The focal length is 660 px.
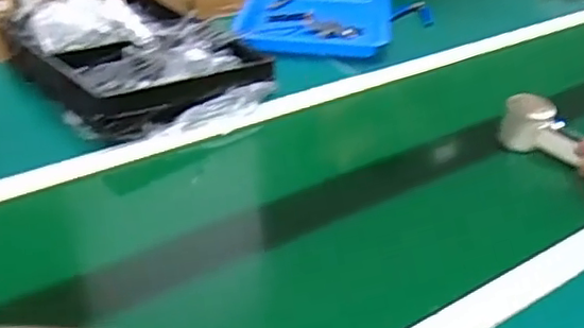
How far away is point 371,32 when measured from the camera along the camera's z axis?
115.9 centimetres

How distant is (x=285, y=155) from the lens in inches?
69.34

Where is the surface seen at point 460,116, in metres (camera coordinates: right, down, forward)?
(0.410, -0.117, 1.587)

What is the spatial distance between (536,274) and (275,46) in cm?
61.9

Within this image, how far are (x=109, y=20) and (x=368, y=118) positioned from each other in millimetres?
809

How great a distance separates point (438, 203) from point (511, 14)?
733 millimetres

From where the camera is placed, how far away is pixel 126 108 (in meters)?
0.894

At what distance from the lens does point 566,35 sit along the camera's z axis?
144.3 cm

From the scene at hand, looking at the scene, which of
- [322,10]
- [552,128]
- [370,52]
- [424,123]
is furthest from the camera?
[424,123]

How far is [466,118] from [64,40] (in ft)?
3.145

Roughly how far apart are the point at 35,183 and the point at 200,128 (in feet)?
0.704

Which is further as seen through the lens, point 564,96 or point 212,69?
point 564,96

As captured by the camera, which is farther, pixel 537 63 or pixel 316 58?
pixel 537 63

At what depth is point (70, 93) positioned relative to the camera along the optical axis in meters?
0.902

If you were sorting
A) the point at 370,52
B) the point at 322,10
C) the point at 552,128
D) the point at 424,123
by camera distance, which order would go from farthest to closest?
the point at 424,123 > the point at 322,10 > the point at 370,52 > the point at 552,128

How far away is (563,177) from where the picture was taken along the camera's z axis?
2.678 ft

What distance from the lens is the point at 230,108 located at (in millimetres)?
913

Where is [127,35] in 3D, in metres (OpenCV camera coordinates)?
(-0.253, -0.198, 1.029)

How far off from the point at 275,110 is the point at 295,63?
20.4cm

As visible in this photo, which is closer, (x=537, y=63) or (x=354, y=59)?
(x=354, y=59)

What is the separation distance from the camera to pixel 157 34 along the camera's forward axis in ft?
3.401

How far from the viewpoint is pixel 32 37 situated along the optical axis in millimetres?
1026

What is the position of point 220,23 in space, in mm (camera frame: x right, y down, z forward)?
(-119, -234, 1106)
